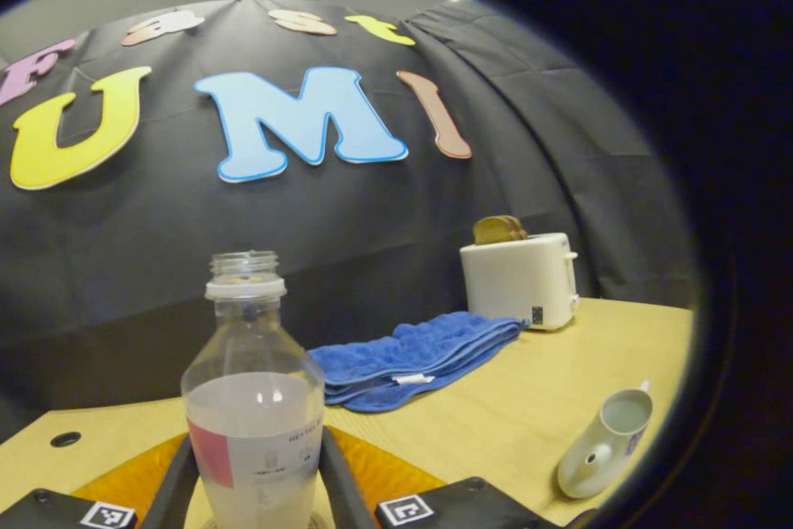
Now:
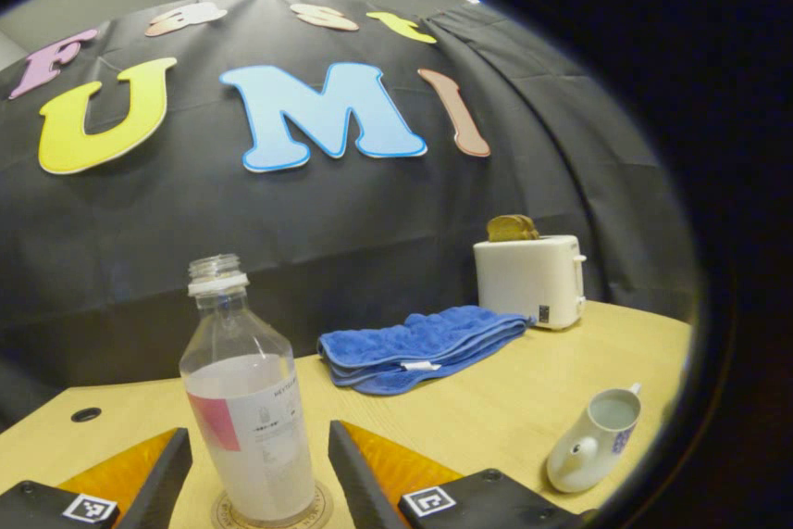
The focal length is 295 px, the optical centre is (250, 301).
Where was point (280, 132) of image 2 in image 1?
[257, 140]
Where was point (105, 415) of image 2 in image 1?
[85, 440]
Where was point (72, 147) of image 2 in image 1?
[44, 161]
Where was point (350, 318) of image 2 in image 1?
[334, 332]
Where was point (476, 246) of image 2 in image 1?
[462, 250]
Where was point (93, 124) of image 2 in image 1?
[65, 137]
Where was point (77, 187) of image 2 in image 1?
[48, 203]
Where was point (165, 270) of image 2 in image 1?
[140, 288]
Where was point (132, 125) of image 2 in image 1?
[104, 137]
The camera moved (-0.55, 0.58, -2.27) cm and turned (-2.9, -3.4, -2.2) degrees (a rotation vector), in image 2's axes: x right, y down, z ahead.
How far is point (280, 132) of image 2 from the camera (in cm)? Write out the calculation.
Match in image 1: (257, 140)
Lens distortion: too large to triangulate
Depth ≈ 43.4 cm
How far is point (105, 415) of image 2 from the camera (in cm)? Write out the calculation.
Match in image 1: (85, 440)
Lens distortion: too large to triangulate
Depth ≈ 40.1 cm
